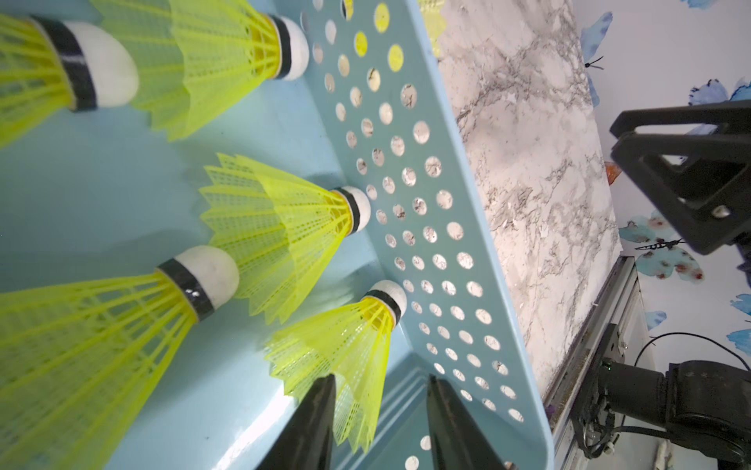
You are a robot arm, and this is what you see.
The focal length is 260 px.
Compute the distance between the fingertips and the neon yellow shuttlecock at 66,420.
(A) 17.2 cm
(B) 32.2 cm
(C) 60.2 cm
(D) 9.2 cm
D
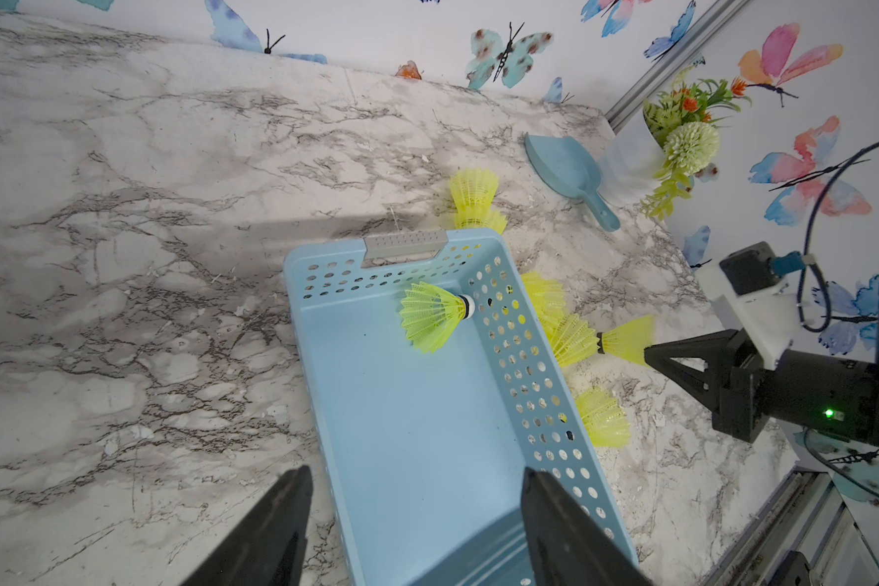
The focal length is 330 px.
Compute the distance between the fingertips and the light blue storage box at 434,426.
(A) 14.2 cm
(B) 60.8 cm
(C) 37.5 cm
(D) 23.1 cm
D
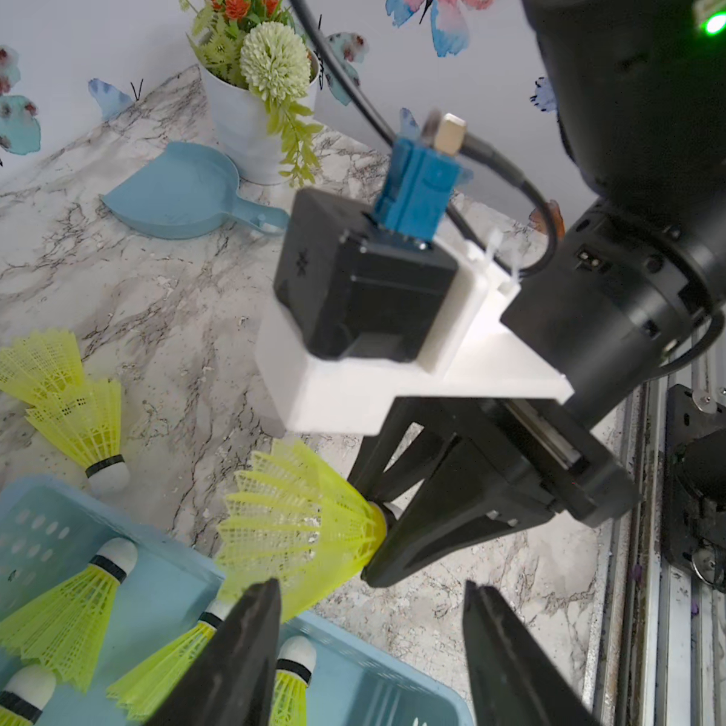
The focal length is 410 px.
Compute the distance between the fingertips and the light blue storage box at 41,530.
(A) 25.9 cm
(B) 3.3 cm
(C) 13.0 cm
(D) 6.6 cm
A
